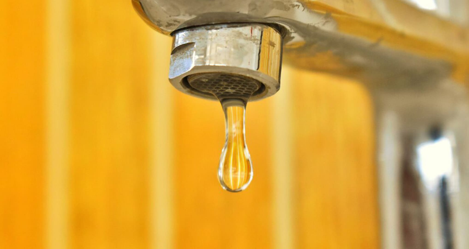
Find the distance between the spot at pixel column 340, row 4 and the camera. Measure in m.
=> 0.156 metres
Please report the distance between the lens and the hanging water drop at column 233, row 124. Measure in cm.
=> 17.1 centimetres
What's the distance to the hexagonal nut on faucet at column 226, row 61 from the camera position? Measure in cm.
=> 14.5 centimetres
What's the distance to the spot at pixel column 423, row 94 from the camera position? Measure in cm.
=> 22.0 centimetres
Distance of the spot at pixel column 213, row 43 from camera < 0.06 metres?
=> no
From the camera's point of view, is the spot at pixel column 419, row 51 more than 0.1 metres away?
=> yes
